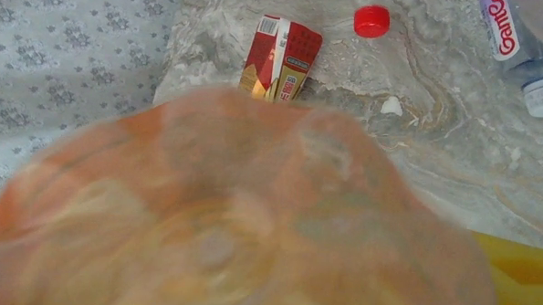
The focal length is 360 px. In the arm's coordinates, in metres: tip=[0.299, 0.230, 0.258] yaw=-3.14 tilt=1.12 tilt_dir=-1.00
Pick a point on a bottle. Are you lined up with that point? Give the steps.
Bottle: at (516, 47)
Spot straight below the gripper: (522, 249)
Gap right in the image ≈ 0.043 m
Gap up in the image ≈ 0.115 m
Image right, in the arm's axes = (cos(yaw), sin(yaw)) = (cos(-3.14), sin(-3.14)) = (-1.000, -0.002)
Image up, in the arm's axes = (-sin(yaw), cos(yaw)) = (0.002, -1.000)
Move = gap right × image right + gap up × image up = 0.043 × (-1.000, -0.002) + 0.115 × (0.002, -1.000) = (-0.043, -0.115) m
Target = tip + move = (0.299, 0.230) + (-0.043, -0.115) = (0.256, 0.115) m
Distance to move = √((-0.043)² + (-0.115)²) = 0.123 m
Lined up (within 0.02 m)? 0.123 ≥ 0.02, so no
